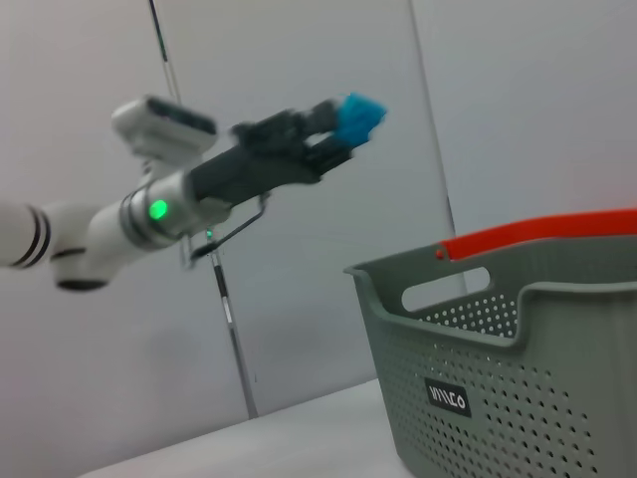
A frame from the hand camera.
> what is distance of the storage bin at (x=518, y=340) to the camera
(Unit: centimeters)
The depth is 35.4 centimeters.
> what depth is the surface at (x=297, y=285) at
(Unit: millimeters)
About 837 millimeters from the camera.
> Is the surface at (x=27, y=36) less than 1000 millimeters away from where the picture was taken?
yes
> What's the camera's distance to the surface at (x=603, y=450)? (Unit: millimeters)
Estimated at 325 millimeters.
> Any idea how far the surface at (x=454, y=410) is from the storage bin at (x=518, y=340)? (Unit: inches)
About 4.5 inches, straight-line.
